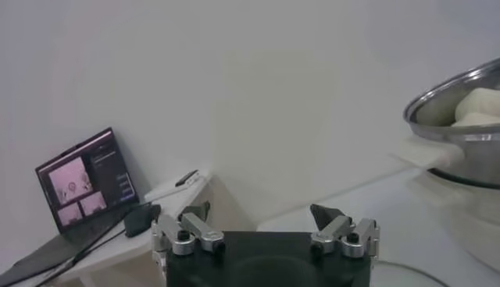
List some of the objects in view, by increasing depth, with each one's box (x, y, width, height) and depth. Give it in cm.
- silver metal pot: [404, 58, 96, 131]; 42.1 cm
- laptop: [0, 128, 138, 158]; 82.4 cm

